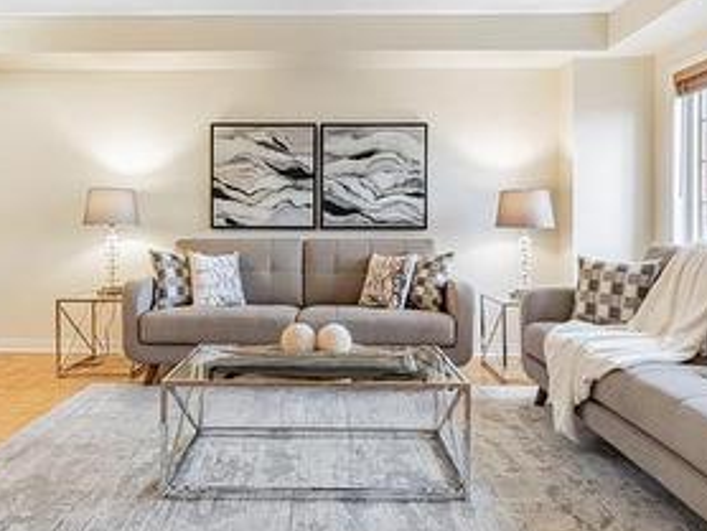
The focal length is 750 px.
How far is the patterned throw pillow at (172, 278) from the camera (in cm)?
476.2
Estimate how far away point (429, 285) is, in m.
4.762
